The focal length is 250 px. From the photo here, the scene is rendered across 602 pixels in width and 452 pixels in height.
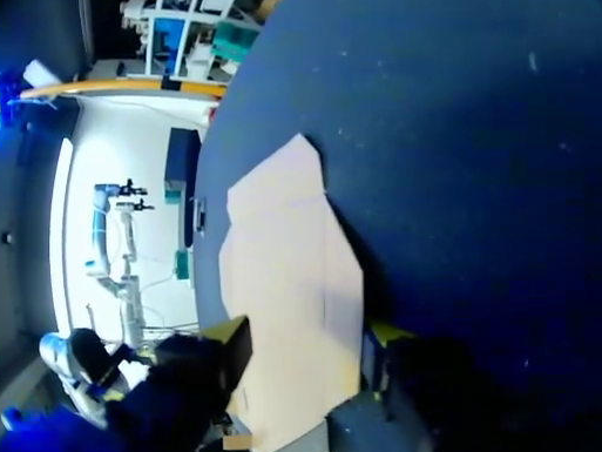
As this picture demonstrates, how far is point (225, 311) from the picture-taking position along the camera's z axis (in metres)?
0.34

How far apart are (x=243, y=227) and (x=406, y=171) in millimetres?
197

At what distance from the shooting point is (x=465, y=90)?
61 mm

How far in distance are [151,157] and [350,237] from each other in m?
3.37

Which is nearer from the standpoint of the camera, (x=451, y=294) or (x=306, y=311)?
(x=451, y=294)

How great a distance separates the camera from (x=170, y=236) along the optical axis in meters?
2.79

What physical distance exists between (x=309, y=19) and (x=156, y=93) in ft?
11.60

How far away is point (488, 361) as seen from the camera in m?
0.05

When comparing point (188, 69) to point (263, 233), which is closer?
point (263, 233)

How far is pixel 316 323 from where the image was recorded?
0.13 m

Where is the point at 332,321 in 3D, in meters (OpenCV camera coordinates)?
(0.016, 0.049, 0.118)

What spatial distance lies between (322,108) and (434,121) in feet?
0.26

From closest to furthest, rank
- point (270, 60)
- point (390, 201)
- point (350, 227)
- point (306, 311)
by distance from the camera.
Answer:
1. point (390, 201)
2. point (350, 227)
3. point (306, 311)
4. point (270, 60)

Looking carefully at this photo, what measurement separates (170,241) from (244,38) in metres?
2.52

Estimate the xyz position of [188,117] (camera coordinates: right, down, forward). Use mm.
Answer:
(-1624, -1554, 3030)

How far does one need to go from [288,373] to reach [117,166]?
341.6 centimetres

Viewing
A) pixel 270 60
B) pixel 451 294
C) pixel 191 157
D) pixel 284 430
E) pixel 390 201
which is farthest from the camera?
pixel 191 157

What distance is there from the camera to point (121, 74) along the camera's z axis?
7.254 ft

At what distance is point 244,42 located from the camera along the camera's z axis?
75.96 inches

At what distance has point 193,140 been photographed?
1285mm

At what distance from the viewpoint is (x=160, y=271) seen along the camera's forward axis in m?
2.68

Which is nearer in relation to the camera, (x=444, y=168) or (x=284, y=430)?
(x=444, y=168)

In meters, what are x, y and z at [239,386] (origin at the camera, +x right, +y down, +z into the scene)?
(-0.088, 0.231, 0.291)
